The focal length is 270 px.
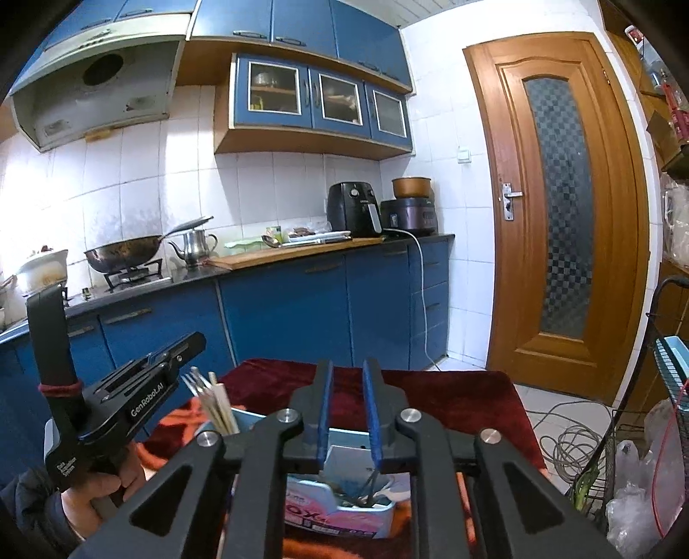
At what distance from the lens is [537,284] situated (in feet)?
3.337

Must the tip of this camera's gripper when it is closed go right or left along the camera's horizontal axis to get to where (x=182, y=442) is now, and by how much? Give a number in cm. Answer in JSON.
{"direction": "left", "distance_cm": 25.2}

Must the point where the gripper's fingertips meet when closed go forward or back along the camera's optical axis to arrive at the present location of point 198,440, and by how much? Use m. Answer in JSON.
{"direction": "back", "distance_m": 0.065}

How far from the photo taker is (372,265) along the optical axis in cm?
106.3

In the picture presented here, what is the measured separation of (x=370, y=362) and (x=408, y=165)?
1671 mm

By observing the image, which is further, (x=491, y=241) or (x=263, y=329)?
(x=491, y=241)

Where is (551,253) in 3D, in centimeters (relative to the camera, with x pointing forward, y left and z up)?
(93.7, -95.4, 20.8)

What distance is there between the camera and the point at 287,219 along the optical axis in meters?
1.324

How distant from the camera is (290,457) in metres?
0.065

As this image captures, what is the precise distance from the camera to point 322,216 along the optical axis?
1.453 meters

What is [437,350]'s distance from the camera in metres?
1.527

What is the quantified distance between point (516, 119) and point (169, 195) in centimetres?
165.0

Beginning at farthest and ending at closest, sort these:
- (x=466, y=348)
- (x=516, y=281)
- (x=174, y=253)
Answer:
(x=466, y=348) → (x=516, y=281) → (x=174, y=253)

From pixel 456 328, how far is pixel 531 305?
54.1 cm

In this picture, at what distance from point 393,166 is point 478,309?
1060 millimetres

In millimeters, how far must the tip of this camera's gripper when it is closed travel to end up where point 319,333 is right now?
830

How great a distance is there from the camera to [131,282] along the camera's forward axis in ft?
2.173

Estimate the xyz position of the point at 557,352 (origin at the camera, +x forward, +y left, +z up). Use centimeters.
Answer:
(98.9, -106.4, -27.1)

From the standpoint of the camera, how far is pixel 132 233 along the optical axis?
0.851m

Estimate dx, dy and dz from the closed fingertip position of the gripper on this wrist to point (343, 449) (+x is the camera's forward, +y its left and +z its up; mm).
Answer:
(90, 3, -106)

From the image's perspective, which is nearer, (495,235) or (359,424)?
(359,424)

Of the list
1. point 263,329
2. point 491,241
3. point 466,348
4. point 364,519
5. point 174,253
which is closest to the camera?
point 364,519

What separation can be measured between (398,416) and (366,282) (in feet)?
3.247

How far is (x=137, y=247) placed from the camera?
637 millimetres

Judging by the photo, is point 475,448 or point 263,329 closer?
point 475,448

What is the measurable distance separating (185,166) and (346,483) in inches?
51.42

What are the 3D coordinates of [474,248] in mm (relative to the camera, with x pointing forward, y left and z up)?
(1315, -713, 276)
